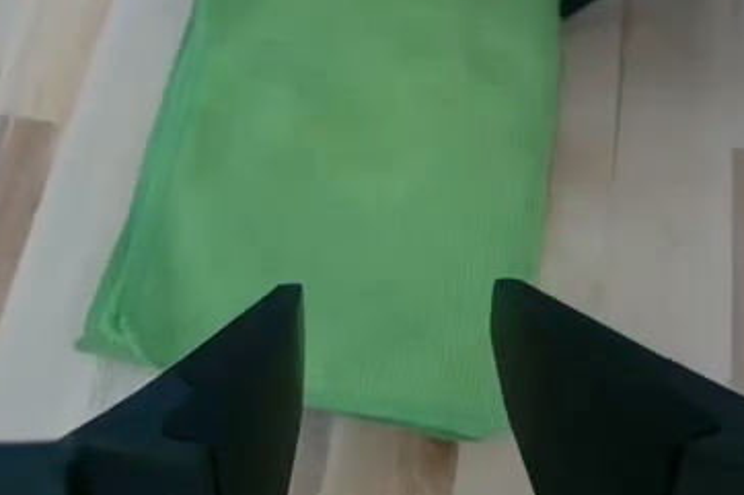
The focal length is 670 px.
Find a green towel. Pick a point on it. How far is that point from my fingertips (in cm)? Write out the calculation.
Where the fingertips would meet: at (394, 312), depth ≈ 11.0 cm
Green towel: at (342, 175), depth ≈ 25.0 cm
Forward = object depth - fingertip depth = 25.0 - 11.0 = 14.0 cm
Right of the fingertips ≈ -0.7 cm
Down from the fingertips ≈ -2.7 cm
Distance = √(forward² + right² + down²) = √(14.0² + (-0.7)² + (-2.7)²) = 14.3 cm
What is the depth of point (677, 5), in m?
0.273
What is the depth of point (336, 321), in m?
0.235
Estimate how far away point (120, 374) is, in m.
0.241
